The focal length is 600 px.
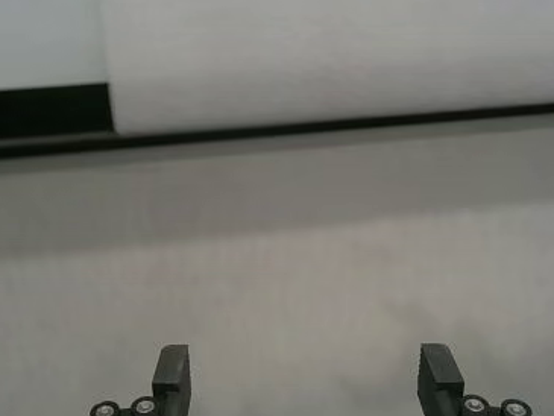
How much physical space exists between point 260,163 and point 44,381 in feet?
0.90

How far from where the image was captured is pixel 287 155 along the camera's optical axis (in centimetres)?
56.3

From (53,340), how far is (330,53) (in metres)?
0.35

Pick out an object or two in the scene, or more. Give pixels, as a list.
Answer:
- black rail (246,129)

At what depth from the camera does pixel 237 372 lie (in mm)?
630

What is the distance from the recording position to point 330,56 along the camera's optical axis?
21.34 inches

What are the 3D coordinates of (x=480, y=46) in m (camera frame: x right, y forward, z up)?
(0.206, 0.601, 0.164)

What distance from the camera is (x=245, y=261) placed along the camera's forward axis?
580mm

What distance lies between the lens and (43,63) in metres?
0.40

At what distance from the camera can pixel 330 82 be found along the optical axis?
0.55 meters

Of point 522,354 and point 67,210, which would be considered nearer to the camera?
point 67,210

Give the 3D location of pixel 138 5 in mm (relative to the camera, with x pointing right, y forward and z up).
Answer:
(-99, 422, 146)

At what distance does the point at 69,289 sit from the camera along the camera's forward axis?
1.653ft

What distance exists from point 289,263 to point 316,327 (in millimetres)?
79

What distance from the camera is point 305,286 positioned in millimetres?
606

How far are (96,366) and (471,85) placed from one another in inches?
18.42

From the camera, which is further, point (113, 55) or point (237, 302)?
point (237, 302)
